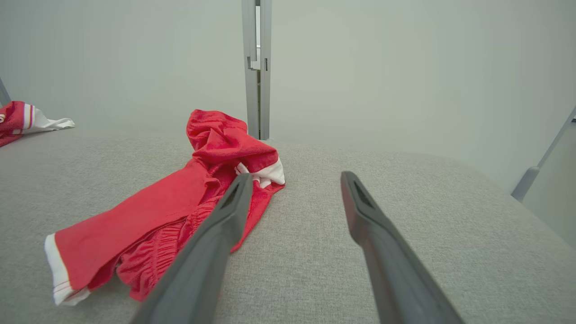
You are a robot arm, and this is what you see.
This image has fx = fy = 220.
Out of the point at (x=368, y=38) and the point at (x=505, y=229), closest to the camera is the point at (x=505, y=229).
Seen from the camera, of the point at (x=51, y=290) and the point at (x=407, y=237) the further one is the point at (x=407, y=237).
The point at (x=250, y=256) is at a depth of 223 millimeters.
The depth of the point at (x=528, y=284) is 217 millimeters.
A string stretched from the point at (x=528, y=284) to the point at (x=250, y=256) would measure 290 millimeters.
Measured in 3D, the distance from the point at (x=368, y=38) to the point at (x=51, y=290) is 766 millimeters.
The real-world distance between the point at (x=316, y=177) and the point at (x=407, y=237) is approximately 146 millimeters.
The point at (x=316, y=177) has a depth from the camera of 349 millimeters.
